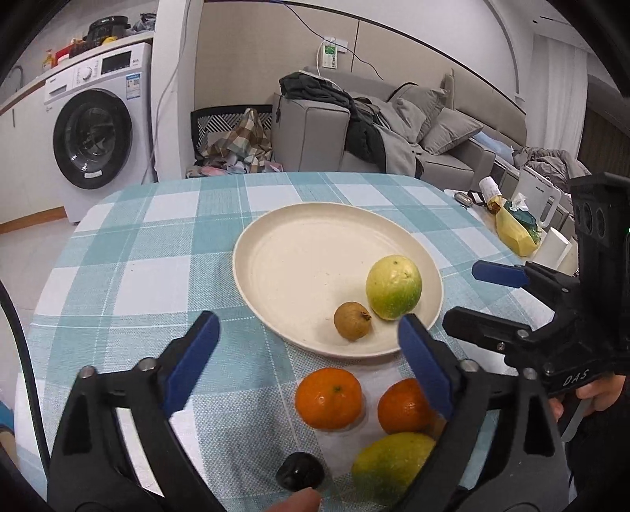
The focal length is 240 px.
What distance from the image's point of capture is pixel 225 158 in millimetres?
1268

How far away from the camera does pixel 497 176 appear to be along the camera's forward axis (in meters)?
1.19

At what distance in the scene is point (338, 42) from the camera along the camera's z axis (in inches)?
41.43

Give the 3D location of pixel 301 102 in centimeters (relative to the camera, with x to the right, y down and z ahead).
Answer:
(-2.8, -55.5, 81.0)

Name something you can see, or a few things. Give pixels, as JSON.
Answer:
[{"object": "dark small fruit", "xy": [300, 477]}]

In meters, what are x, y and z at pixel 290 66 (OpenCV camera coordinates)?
(-0.104, -1.049, 1.114)

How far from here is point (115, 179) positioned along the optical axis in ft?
2.59

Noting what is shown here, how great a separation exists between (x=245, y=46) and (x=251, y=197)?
123.4cm

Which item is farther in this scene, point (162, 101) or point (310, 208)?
point (162, 101)

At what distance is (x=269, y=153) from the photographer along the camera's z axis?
4.396 feet

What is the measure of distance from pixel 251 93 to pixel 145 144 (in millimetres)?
716

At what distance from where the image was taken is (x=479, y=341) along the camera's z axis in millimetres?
102

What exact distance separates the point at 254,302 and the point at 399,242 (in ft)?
0.55

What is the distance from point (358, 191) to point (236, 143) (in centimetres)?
109.9

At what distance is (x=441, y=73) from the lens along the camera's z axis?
131.0 centimetres

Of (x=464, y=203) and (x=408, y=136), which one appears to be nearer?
(x=464, y=203)

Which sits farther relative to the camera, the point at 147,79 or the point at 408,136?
the point at 408,136

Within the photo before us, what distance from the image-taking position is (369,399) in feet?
0.46
